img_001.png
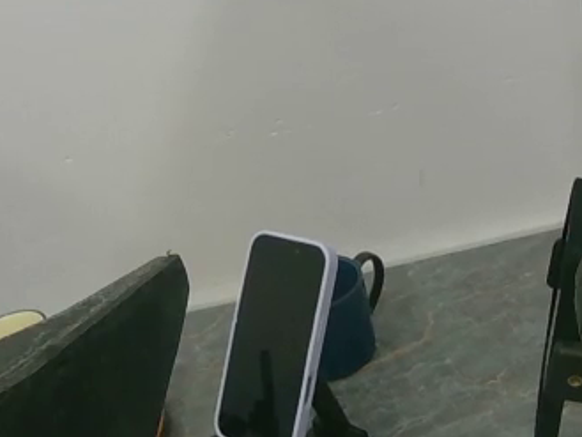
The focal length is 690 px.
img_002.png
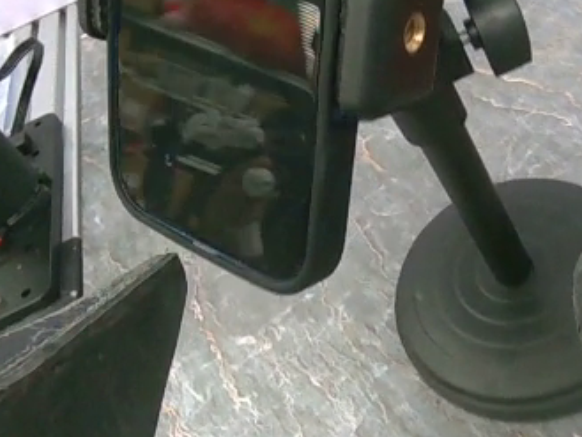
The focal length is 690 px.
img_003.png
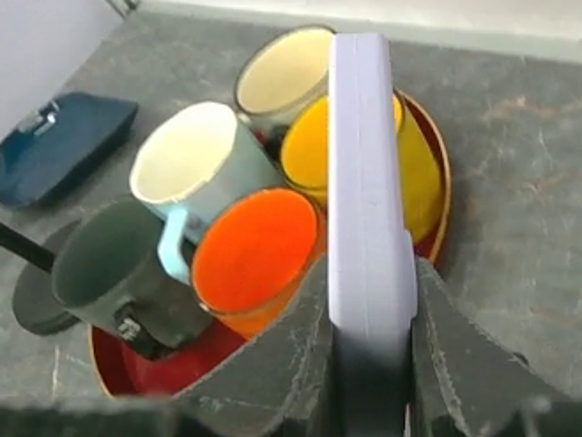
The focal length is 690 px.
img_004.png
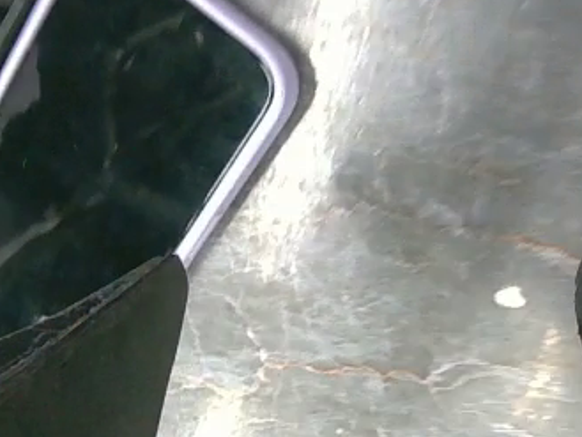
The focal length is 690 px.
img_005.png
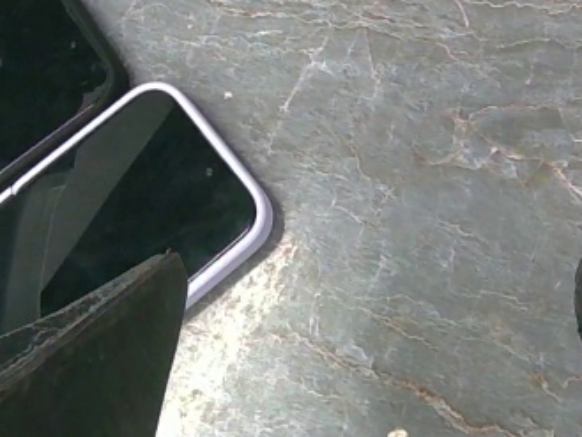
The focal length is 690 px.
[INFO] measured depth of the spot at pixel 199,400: 0.242 meters.
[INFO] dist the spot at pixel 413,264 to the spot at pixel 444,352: 0.031 meters.
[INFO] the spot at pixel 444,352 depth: 0.225 meters.
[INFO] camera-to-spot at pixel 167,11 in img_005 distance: 0.276 meters.
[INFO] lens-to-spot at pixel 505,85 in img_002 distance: 0.392 meters.
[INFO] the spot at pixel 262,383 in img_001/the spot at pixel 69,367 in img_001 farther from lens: The spot at pixel 262,383 in img_001.
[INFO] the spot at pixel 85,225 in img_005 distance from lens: 0.252 meters.
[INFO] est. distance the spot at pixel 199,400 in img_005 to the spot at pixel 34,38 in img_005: 0.149 meters.
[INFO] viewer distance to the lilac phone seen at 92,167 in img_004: 0.209 meters.
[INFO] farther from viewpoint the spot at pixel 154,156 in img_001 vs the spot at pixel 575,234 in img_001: The spot at pixel 154,156 in img_001.
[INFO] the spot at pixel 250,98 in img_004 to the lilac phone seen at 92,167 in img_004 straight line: 0.055 meters.
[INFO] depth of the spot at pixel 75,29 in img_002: 0.676 meters.
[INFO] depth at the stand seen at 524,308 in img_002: 0.272 meters.
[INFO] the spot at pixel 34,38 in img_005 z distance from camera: 0.274 meters.
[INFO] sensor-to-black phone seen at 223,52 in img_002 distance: 0.152 meters.
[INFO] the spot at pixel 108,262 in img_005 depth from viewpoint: 0.247 meters.
